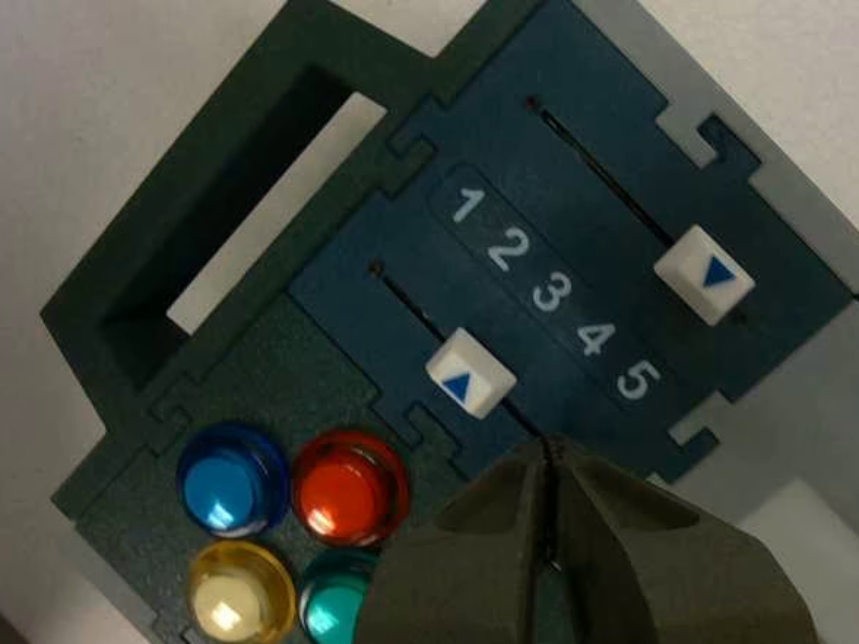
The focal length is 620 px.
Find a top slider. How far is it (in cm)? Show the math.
Position in the image: (703, 275)
Endpoints: (673, 245), (735, 307)
Size in the image = sqrt((735 - 673)^2 + (307 - 245)^2) = 88 px
Real size ≈ 1.9 cm
Depth = focal length * real size / size in the image = 620 * 1.9 / 88 = 13.4 cm
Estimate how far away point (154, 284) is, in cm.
17.6
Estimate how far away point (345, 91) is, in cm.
17.3
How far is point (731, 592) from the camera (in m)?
0.072
